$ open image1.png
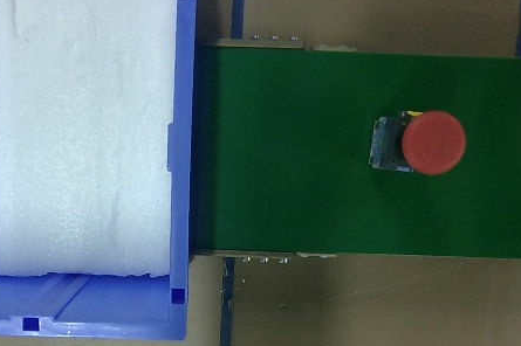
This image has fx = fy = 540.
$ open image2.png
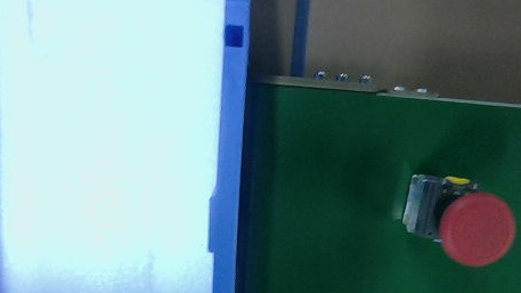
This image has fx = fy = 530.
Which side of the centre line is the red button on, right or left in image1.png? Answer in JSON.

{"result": "right"}

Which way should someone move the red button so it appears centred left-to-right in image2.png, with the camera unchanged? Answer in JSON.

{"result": "left"}

